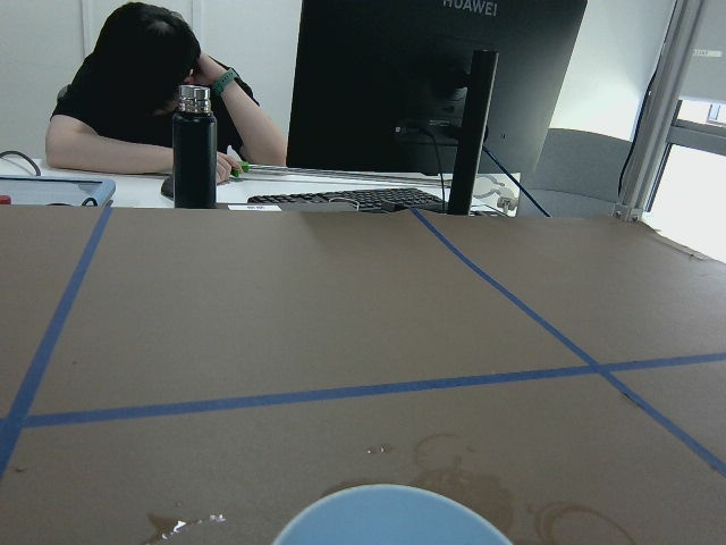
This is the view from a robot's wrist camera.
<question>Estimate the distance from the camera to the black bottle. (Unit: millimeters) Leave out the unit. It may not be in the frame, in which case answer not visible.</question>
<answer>860</answer>
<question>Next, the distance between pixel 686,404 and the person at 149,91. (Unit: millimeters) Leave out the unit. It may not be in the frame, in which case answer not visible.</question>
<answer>1158</answer>
